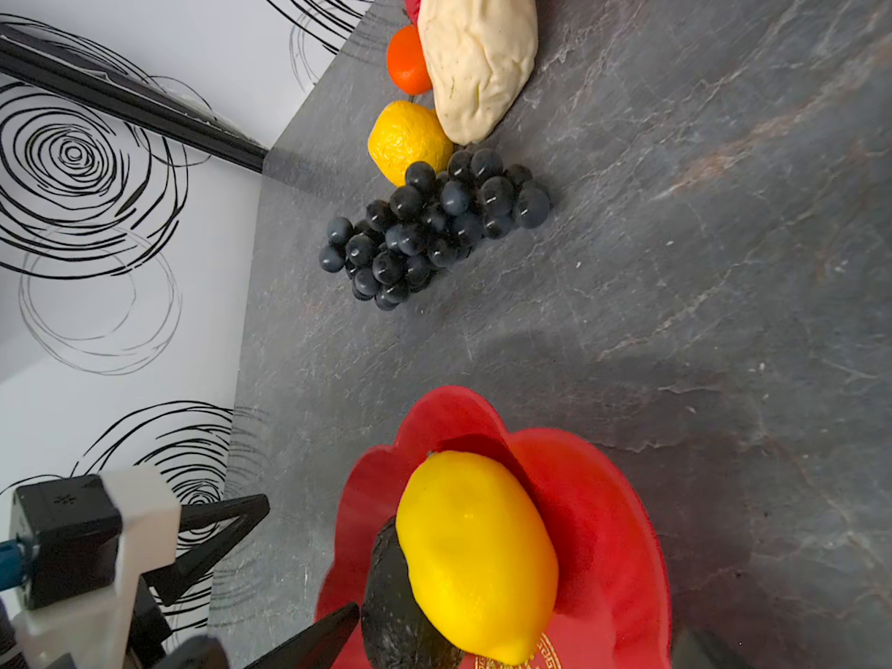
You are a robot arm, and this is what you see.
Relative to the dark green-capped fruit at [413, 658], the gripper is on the right.
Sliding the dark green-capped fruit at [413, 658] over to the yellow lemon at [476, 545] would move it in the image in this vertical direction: up.
